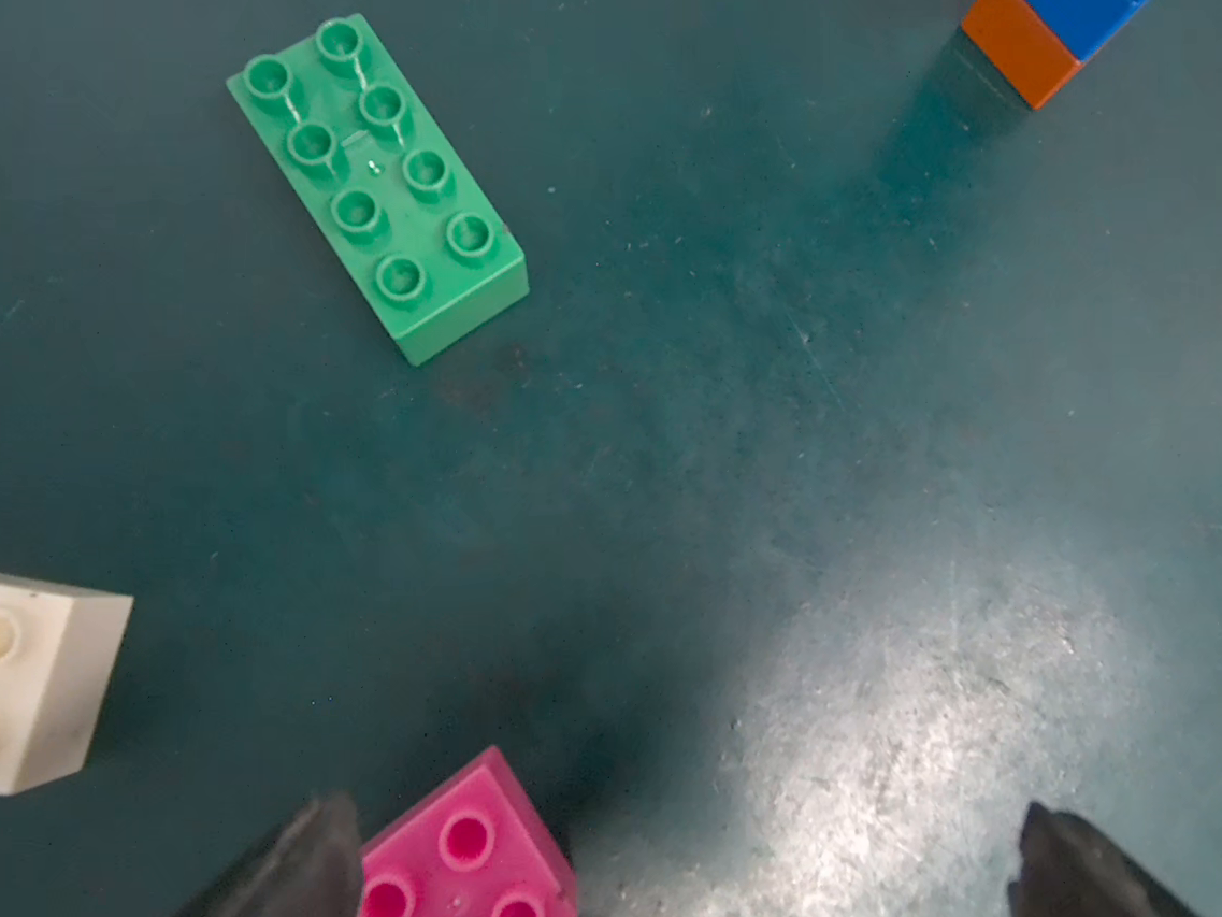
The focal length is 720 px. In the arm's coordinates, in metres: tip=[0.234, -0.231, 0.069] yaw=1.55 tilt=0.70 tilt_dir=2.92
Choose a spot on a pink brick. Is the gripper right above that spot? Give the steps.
Pink brick: at (466, 872)
Spot straight below the gripper: (646, 769)
Error right in the picture ≈ -0.034 m
Error up in the picture ≈ -0.012 m
Picture right, in the arm's axes = (cos(yaw), sin(yaw)) = (cos(1.55), sin(1.55)) = (0.021, 1.000)
Picture up, in the arm's axes = (-sin(yaw), cos(yaw)) = (-1.000, 0.021)
Move = error right × picture right + error up × picture up = -0.034 × (0.021, 1.000) + (-0.012) × (-1.000, 0.021) = (0.011, -0.034) m
Goal = tip + move = (0.234, -0.231) + (0.011, -0.034) = (0.245, -0.265) m
Length of the move = √(0.011² + (-0.034)²) = 0.036 m
Lined up (within 0.02 m)? 0.036 ≥ 0.02, so no
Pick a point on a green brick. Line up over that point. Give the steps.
Green brick: at (410, 221)
Spot straight below the gripper: (646, 769)
Error right in the picture ≈ -0.051 m
Error up in the picture ≈ 0.103 m
Picture right, in the arm's axes = (cos(yaw), sin(yaw)) = (cos(1.55), sin(1.55)) = (0.021, 1.000)
Picture up, in the arm's axes = (-sin(yaw), cos(yaw)) = (-1.000, 0.021)
Move = error right × picture right + error up × picture up = -0.051 × (0.021, 1.000) + 0.103 × (-1.000, 0.021) = (-0.104, -0.049) m
Goal = tip + move = (0.234, -0.231) + (-0.104, -0.049) = (0.130, -0.280) m
Length of the move = √((-0.104)² + (-0.049)²) = 0.115 m
Lined up before the move (within 0.02 m)? 0.115 ≥ 0.02, so no
